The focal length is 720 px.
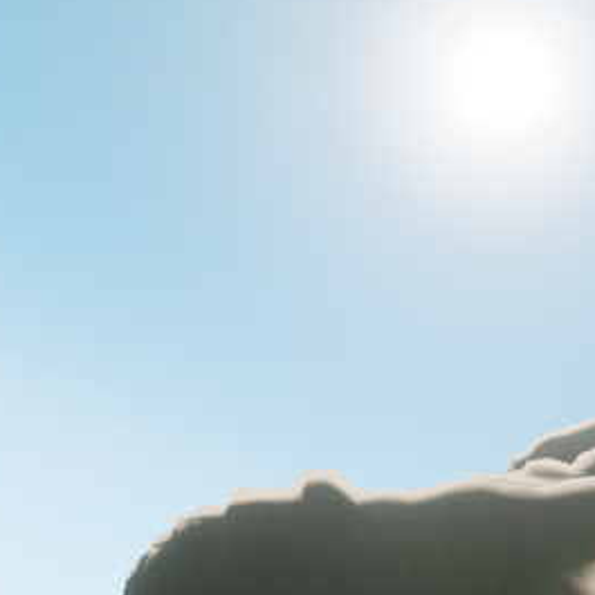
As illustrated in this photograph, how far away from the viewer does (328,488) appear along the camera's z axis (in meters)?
34.9

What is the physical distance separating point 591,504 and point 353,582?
10209mm

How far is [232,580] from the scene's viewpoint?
117 feet

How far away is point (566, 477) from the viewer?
110ft

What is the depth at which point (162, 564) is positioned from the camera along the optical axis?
37.7m

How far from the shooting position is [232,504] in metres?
38.8

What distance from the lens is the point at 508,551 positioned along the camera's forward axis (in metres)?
29.9

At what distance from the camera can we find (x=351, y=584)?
3399cm

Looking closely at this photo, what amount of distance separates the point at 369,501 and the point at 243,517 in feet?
23.0

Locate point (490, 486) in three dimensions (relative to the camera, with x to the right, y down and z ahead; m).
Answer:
(6.91, 7.12, 31.71)

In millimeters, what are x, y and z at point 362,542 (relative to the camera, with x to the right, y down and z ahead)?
(2177, 10534, 34612)

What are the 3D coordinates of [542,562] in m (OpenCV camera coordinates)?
(8.09, 9.21, 29.64)

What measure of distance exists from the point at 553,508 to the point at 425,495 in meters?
4.77

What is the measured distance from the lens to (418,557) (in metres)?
32.9

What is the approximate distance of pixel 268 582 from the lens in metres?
34.6
